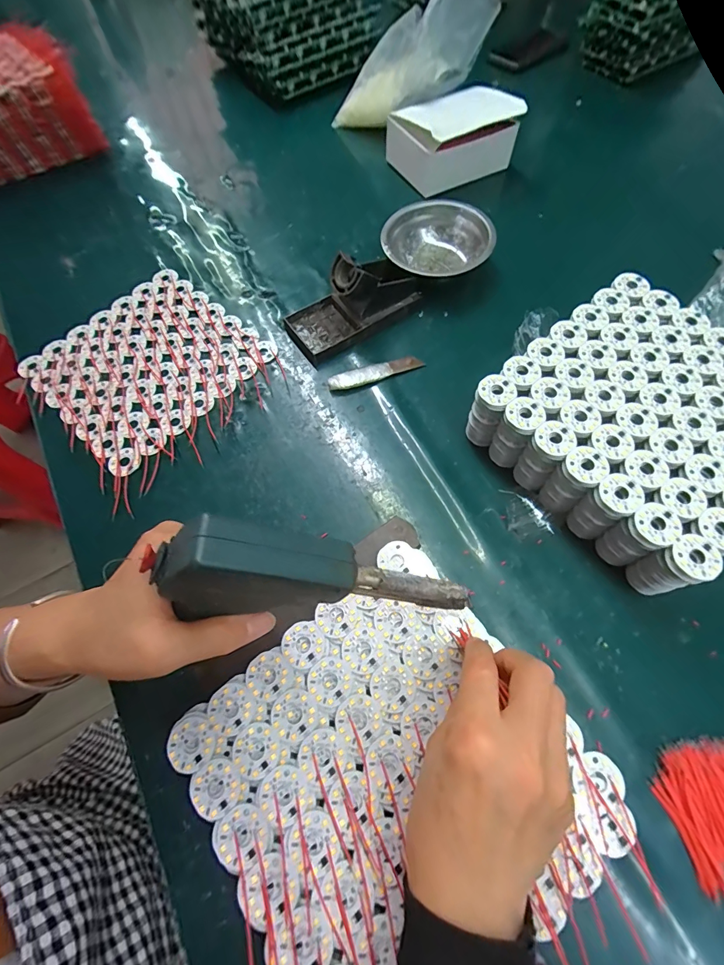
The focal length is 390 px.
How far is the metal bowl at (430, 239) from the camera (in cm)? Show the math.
Edge pixels: (379, 239), (496, 239)
Physical size across the line of sight ≈ 14.3 cm
Apparent size = 496 - 379 = 117 px
Distance from the camera = focal length × physical size / apparent size = 390 × 14.3 / 117 = 47.7 cm
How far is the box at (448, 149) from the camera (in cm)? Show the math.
Edge pixels: (385, 156), (527, 108)
Physical size across the line of sight ≈ 20.7 cm
Apparent size = √((527 - 385)² + (156 - 108)²) = 150 px
Distance from the camera = focal length × physical size / apparent size = 390 × 20.7 / 150 = 53.8 cm
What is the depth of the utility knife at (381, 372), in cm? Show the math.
Edge pixels: (327, 386), (422, 361)
Physical size across the line of sight ≈ 10.6 cm
Apparent size = √((422 - 327)² + (386 - 361)²) = 98 px
Distance from the camera = focal length × physical size / apparent size = 390 × 10.6 / 98 = 42.2 cm
